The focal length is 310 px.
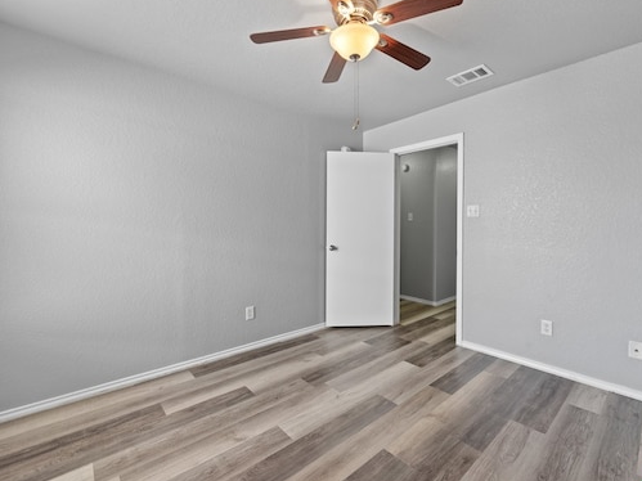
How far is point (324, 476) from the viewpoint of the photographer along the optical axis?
148 cm

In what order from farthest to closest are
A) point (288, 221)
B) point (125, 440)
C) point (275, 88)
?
point (288, 221), point (275, 88), point (125, 440)

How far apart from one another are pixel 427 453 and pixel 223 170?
250 centimetres

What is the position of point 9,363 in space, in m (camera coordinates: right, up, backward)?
(-1.85, -0.73, -2.00)

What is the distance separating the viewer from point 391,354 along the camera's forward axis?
273 cm

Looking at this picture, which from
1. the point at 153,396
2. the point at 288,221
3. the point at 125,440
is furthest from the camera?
the point at 288,221

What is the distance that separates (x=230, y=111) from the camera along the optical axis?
2.78m

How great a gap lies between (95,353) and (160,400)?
565 mm

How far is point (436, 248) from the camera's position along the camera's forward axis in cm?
434

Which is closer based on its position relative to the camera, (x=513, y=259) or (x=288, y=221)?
(x=513, y=259)

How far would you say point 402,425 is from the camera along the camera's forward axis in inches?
71.1

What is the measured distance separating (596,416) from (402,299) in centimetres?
295

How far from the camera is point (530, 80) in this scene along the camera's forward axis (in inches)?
93.4

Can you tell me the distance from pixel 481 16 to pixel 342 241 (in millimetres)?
2275

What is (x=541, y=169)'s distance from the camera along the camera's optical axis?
236 cm

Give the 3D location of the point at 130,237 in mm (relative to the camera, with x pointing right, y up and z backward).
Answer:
(-1373, 28, -2359)

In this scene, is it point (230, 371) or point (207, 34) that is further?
point (230, 371)

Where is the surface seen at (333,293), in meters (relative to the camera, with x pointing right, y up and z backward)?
(0.16, -0.59, -3.46)

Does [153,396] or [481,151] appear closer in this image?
[153,396]

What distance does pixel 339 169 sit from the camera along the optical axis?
340 cm

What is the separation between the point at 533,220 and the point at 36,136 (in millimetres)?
3536

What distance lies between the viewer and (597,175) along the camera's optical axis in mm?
2077

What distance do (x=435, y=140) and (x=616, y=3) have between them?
1.60m
